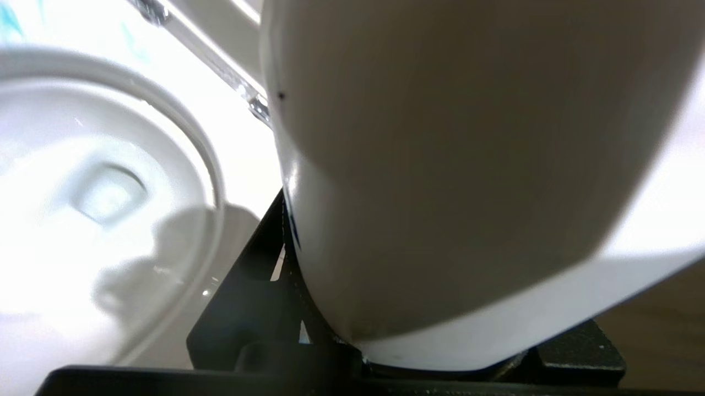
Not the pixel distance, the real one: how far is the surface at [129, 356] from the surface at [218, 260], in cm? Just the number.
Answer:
12.8
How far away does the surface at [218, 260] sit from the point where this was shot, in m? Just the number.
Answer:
0.379
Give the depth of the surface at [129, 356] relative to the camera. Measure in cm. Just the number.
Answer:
35.7
